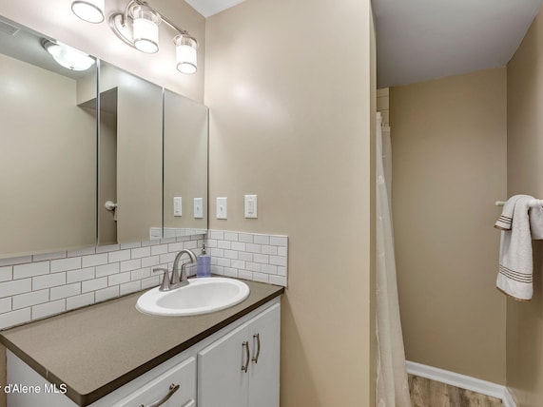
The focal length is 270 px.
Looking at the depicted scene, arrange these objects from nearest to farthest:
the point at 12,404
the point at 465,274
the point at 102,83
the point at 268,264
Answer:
the point at 12,404 < the point at 102,83 < the point at 268,264 < the point at 465,274

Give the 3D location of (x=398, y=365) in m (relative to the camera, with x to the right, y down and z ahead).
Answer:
(0.77, 0.98, 1.65)

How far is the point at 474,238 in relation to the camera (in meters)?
1.97

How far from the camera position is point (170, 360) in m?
0.85

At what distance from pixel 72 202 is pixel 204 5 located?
1355mm

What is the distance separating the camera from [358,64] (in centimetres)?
123

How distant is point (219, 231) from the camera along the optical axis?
1.65 metres

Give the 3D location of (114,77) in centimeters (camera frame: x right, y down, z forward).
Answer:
(-71, -57, 124)

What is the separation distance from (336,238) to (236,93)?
1.00 m

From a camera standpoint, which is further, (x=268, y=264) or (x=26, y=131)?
(x=268, y=264)

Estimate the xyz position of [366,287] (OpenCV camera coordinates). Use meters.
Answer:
(0.43, 0.38, 1.23)

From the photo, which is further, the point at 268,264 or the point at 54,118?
the point at 268,264

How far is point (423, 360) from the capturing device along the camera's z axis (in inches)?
84.0

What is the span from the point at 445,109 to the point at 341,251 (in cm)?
158

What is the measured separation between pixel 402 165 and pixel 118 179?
202cm

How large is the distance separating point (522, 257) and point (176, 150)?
1774 mm

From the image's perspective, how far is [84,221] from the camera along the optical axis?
113cm

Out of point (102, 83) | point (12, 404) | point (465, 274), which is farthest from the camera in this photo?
point (465, 274)

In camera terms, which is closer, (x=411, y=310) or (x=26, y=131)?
(x=26, y=131)

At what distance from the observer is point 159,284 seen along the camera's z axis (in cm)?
144

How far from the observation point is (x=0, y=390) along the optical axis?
924 millimetres

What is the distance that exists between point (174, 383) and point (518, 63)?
7.96 feet

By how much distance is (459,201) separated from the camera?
2018 millimetres
